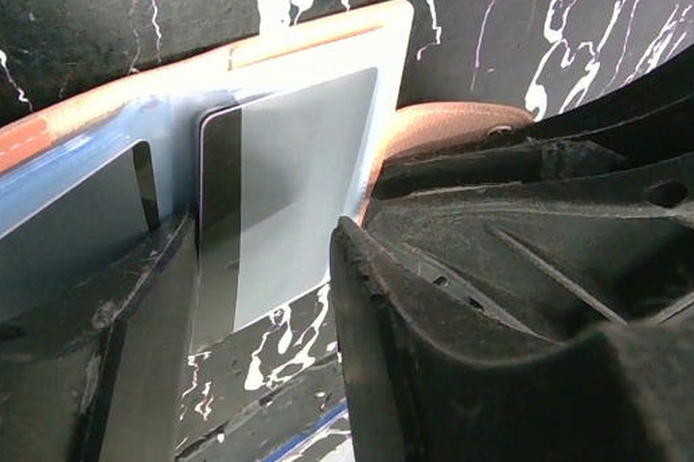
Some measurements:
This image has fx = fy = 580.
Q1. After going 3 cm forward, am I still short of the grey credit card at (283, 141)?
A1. No

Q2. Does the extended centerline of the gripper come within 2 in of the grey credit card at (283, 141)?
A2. Yes

